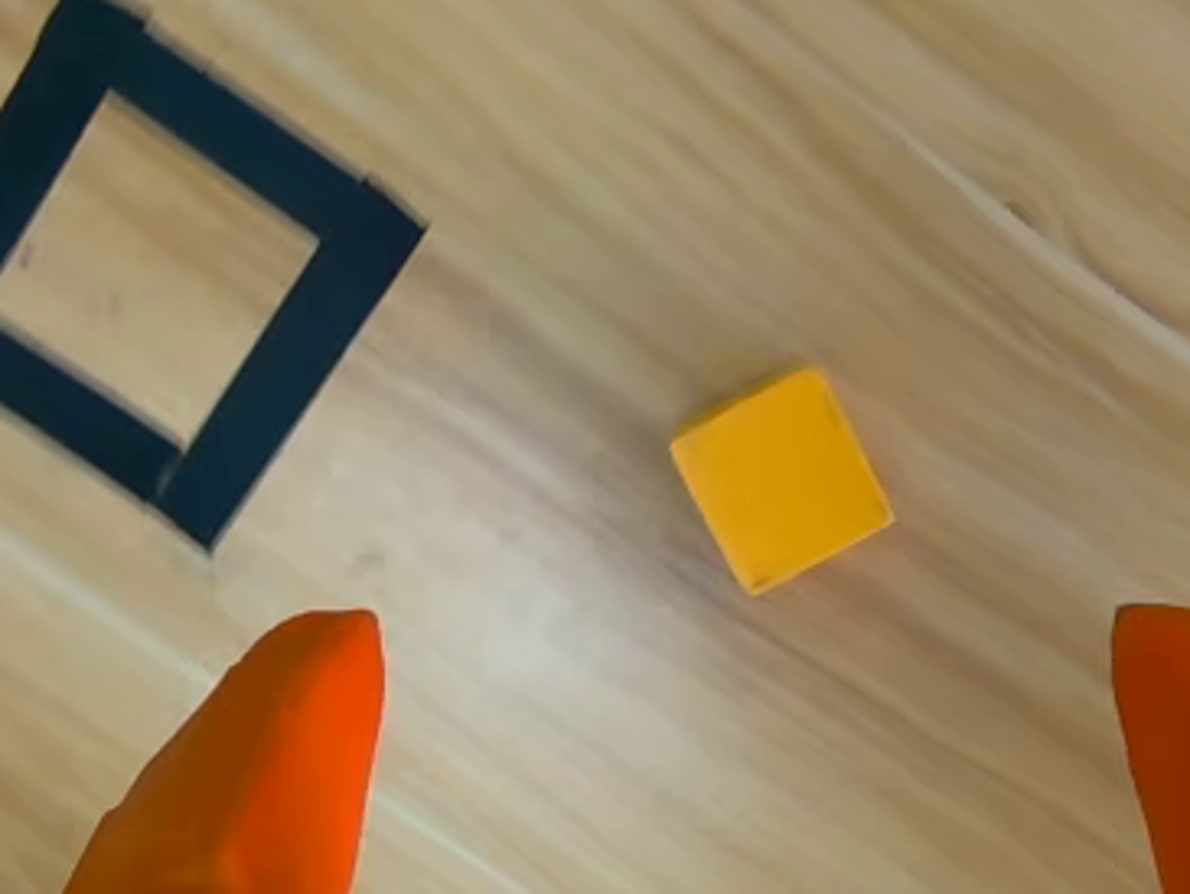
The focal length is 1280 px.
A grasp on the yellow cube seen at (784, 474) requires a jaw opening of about 3.9 cm.
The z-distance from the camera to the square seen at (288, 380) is 32.3 cm.
